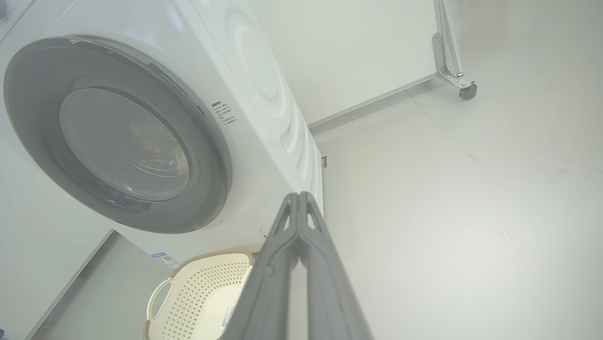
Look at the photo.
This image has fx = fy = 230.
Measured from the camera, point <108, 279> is 1.077 metres away.
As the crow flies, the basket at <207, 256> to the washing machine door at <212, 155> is 0.339 metres.
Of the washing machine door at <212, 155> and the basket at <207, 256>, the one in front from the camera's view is the washing machine door.
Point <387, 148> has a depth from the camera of 0.889 metres.
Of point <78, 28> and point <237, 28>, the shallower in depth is point <78, 28>.
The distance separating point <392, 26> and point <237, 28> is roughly 0.698 metres.
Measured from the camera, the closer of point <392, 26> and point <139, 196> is point <139, 196>.
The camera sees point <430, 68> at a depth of 1.024 metres.
